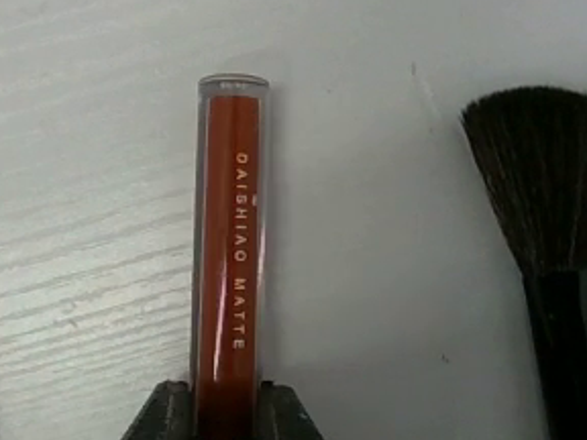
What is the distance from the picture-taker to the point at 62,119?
0.154m

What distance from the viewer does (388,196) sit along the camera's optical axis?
6.02 inches

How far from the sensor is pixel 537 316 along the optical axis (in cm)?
14.6

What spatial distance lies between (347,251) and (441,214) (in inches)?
0.73

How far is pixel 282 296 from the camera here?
152mm

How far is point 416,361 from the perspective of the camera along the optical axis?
0.151 meters

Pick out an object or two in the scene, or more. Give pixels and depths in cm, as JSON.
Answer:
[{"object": "red lip tube", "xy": [229, 212], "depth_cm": 14.4}, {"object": "brush", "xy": [555, 192], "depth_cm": 14.4}]

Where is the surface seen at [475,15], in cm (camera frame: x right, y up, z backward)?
(3.3, 3.7, -15.5)

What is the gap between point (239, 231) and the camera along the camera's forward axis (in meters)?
0.145

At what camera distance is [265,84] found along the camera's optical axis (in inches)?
5.97

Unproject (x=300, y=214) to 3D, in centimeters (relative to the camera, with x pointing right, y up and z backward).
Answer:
(0.1, 0.1, -15.3)

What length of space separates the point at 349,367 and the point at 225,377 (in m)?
0.024

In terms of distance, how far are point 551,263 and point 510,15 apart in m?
0.047

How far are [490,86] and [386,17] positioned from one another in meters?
0.023

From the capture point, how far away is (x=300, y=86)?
0.506 ft
